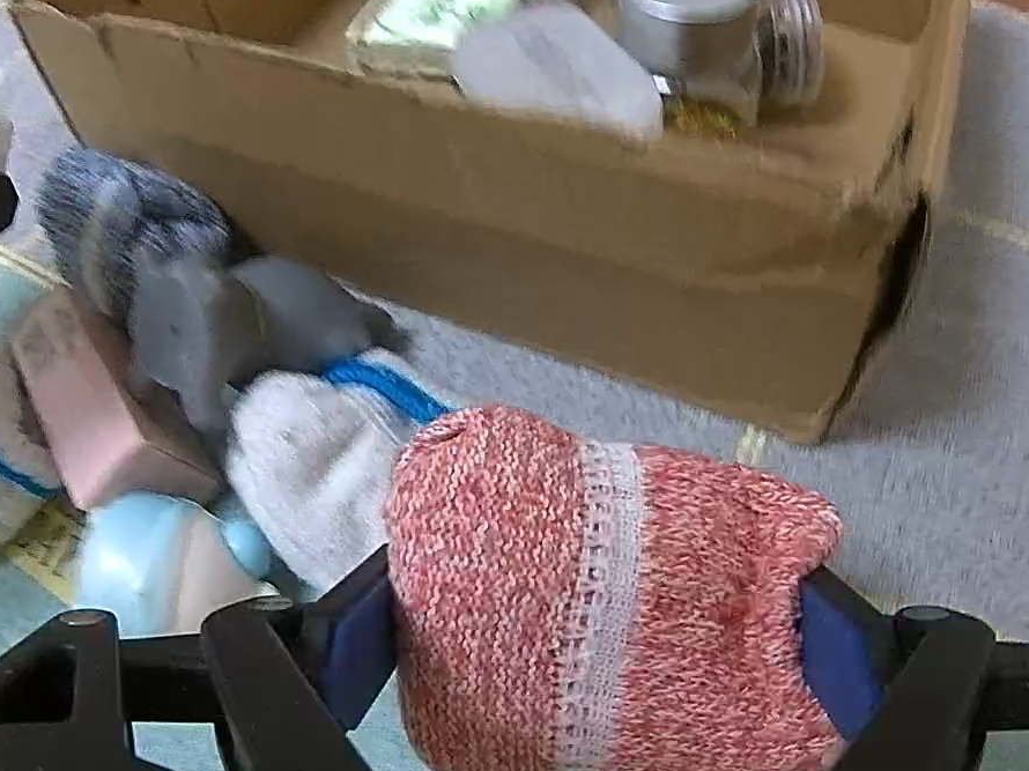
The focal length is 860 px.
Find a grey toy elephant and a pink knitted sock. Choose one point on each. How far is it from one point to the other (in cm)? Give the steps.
Grey toy elephant: pixel (211, 330), depth ~ 20.8 cm
Pink knitted sock: pixel (596, 600), depth ~ 11.7 cm
Difference in the image plane ~ 10.9 cm
Depth difference = 20.8 - 11.7 = 9.1 cm
Distance = sqrt(difference in the image plane**2 + depth difference**2) = sqrt(10.9**2 + 9.1**2) = 14.2 cm
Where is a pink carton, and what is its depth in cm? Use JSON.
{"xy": [113, 444], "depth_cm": 20.7}
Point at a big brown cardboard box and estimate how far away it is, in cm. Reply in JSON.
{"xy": [737, 277], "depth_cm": 19.2}
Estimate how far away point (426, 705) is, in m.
0.118
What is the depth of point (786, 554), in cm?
12.5
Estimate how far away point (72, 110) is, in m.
0.265
